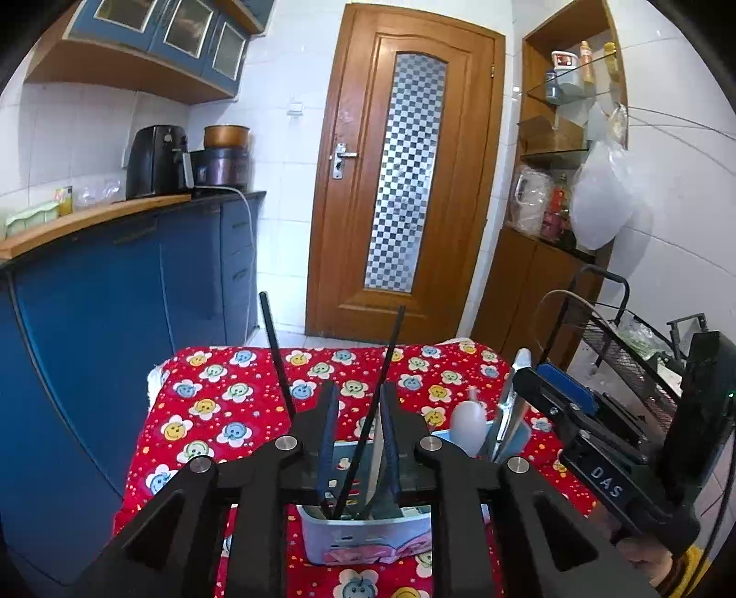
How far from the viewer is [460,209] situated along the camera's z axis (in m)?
1.285

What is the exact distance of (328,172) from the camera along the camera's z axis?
122.4 cm

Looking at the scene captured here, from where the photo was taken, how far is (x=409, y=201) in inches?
50.63

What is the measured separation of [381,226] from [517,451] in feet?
4.154

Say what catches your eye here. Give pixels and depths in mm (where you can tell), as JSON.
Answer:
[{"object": "red flowered cloth", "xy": [221, 414], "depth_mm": 300}, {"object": "black chopstick", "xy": [370, 415]}, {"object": "blue holder", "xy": [368, 534], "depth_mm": 135}]

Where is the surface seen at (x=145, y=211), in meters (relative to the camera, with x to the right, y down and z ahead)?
(-0.538, -0.257, 0.517)

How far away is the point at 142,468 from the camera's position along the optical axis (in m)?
0.196

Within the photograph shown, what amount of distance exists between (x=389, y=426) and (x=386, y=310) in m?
1.433

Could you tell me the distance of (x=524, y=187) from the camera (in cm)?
100.4

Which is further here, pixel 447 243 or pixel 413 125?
pixel 447 243

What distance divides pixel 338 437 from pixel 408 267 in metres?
1.220

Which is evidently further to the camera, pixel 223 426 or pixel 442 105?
pixel 442 105

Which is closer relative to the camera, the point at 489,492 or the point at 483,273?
the point at 489,492

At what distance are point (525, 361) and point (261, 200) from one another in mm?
1428

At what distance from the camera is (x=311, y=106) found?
1.088 meters

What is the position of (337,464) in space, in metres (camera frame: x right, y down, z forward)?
(-0.018, 0.109, 0.186)

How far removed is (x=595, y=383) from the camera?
43.6cm

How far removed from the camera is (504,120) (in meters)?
1.057
